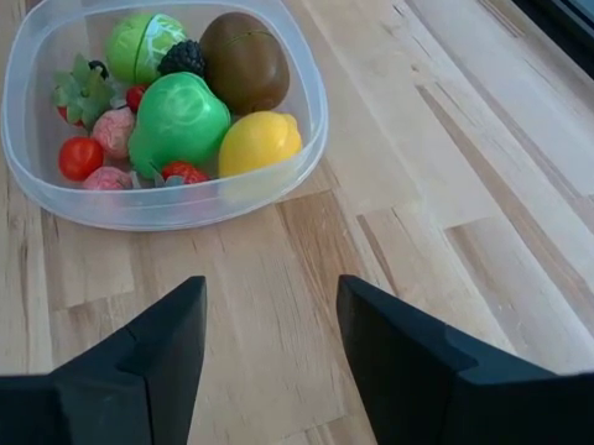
> Along the approach direction, how far must the gripper still advance to reach the tupperware at (191, 208)?
approximately 4.0 in
> The tupperware at (191, 208) sits on which side of the fingers, left or right?
left
